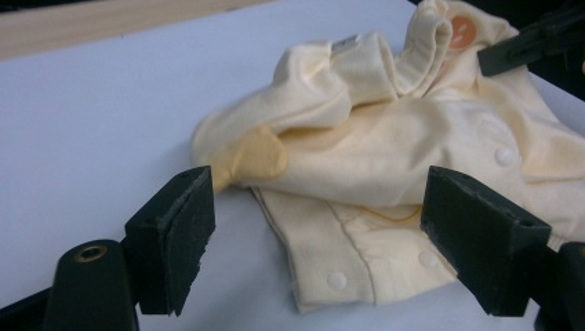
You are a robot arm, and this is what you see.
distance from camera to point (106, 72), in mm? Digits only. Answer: 220
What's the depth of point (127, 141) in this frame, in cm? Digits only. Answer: 19
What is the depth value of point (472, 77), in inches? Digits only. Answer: 9
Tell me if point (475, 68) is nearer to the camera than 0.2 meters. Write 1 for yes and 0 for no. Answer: 0
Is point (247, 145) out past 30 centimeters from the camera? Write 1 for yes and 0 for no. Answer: 0
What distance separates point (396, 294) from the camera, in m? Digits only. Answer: 0.15
